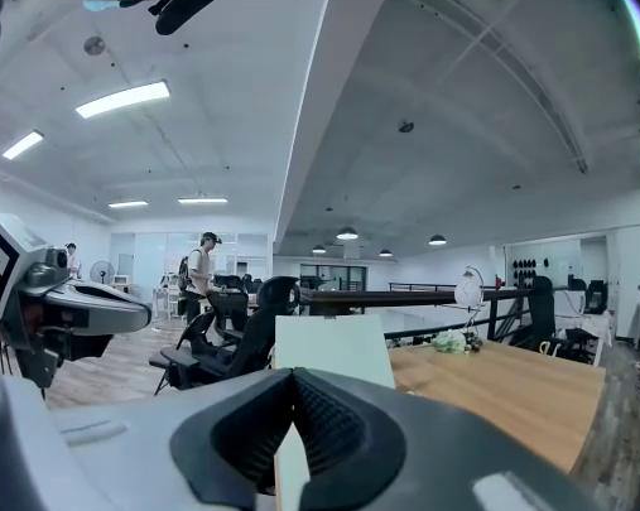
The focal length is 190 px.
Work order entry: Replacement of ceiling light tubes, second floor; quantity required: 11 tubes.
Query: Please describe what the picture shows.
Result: The picture shows a wide-angle view past dark gripper fingers towards a table, black office chairs, a standing person and part of a robotic device in a bright room.
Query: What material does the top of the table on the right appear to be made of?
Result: The tabletop appears to be made of light-coloured wood.
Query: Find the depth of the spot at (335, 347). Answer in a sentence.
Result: It's about 0.50 meters away.
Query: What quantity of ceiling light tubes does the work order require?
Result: The work order requires 11 tubes.
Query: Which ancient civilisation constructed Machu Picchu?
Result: Machu Picchu was constructed by the Inca civilisation.
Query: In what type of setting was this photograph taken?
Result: The photograph was taken indoors, in a spacious office or workshop area with white walls and ceiling lights.
